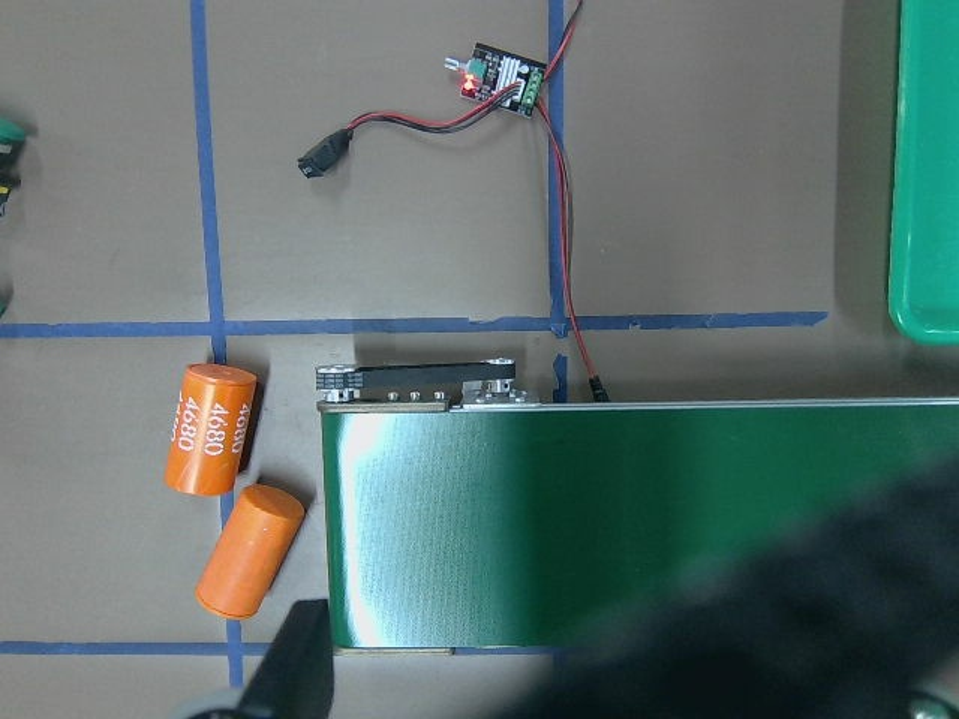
The green tray at (x=923, y=255) is positioned to the gripper's right.
The gripper's remaining advance to be level with the green tray at (x=923, y=255) is 0.330 m.
